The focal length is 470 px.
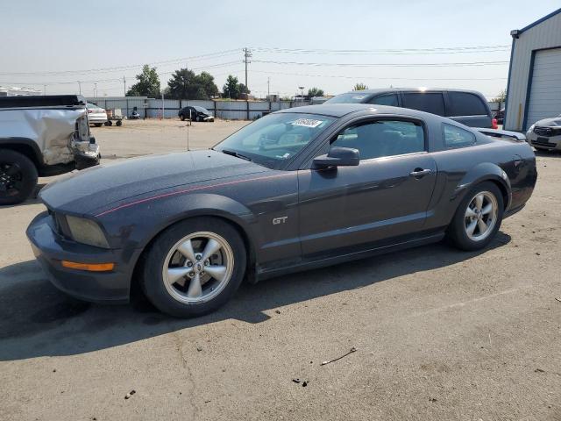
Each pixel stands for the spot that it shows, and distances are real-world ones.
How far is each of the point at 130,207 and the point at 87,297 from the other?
66 centimetres

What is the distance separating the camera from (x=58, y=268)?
3123mm

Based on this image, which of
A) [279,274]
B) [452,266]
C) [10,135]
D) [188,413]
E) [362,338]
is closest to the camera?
[188,413]

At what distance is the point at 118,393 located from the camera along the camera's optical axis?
2520 millimetres

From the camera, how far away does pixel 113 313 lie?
342 centimetres

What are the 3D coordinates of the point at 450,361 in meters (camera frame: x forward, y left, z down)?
(2.86, -1.04, 0.92)

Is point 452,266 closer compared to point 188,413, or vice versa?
point 188,413

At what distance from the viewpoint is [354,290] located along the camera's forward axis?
3867 mm

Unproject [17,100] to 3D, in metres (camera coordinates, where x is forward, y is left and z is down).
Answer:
(8.31, 4.64, -1.95)

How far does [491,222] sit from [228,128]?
2650 cm

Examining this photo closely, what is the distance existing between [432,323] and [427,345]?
330 millimetres

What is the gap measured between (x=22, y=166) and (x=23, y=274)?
130 inches

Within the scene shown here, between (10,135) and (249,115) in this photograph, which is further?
(249,115)

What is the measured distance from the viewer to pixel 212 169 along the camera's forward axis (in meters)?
3.63

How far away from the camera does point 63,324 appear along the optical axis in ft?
10.6

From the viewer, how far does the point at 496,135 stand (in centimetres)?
606

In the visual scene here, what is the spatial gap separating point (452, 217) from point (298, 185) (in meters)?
1.84

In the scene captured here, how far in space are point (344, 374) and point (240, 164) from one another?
183 centimetres

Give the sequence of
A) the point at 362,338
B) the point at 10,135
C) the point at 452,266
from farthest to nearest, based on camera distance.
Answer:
the point at 10,135, the point at 452,266, the point at 362,338

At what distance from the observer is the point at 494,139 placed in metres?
5.12

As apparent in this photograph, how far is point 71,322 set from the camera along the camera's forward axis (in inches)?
128

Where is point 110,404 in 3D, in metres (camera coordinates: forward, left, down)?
(2.43, 0.88, 1.00)
